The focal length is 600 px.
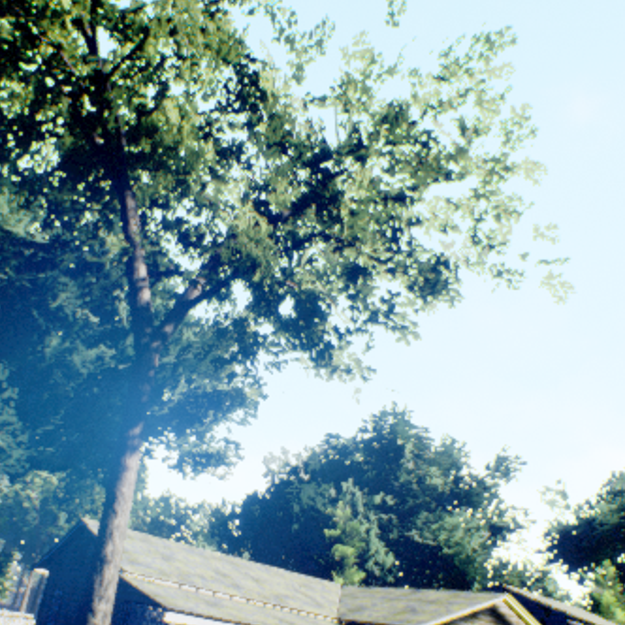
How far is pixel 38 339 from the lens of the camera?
4672 centimetres

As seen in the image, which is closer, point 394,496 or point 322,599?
point 322,599

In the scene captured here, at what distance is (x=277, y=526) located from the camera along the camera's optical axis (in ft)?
196

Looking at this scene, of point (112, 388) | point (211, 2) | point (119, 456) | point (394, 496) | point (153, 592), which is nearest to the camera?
point (119, 456)

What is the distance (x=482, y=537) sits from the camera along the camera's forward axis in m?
53.9

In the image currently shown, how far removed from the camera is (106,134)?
560 inches

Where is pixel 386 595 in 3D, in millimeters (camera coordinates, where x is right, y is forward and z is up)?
(3645, 27940, -13914)

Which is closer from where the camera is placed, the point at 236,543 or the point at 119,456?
the point at 119,456

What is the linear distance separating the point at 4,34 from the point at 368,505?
5308 cm

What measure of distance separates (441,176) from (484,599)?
1733 centimetres

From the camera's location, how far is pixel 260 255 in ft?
40.9

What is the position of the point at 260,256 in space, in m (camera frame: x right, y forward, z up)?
(-1.09, 12.44, 1.02)

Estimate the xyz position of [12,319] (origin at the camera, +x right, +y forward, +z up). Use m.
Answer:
(-21.78, 42.36, -0.61)

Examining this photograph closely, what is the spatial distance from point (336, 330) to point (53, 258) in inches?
1416

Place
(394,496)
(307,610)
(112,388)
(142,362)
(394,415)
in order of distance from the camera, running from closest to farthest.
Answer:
(142,362) → (307,610) → (112,388) → (394,496) → (394,415)

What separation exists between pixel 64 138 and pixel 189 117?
143 inches

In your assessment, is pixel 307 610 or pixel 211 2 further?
pixel 307 610

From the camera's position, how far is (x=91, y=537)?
81.9ft

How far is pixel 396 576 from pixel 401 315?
161 feet

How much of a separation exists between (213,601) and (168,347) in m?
34.3

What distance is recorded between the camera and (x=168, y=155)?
1720cm

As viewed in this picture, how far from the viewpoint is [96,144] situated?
1587cm

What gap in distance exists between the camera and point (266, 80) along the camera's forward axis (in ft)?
51.6
